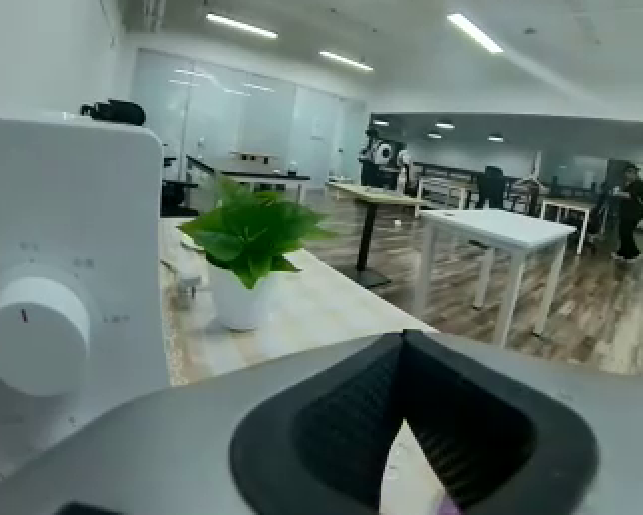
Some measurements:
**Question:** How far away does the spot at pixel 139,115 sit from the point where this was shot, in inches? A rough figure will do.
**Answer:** 76 inches, roughly.

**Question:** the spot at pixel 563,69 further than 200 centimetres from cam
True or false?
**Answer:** true

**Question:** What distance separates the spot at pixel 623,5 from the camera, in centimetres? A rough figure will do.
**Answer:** Estimated at 156 centimetres.

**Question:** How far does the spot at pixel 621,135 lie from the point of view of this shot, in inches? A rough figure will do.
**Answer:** The spot at pixel 621,135 sits about 117 inches away.

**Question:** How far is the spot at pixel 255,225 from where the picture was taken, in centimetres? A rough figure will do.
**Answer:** It's roughly 40 centimetres from the lens.

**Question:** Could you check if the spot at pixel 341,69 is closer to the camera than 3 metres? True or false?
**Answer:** false

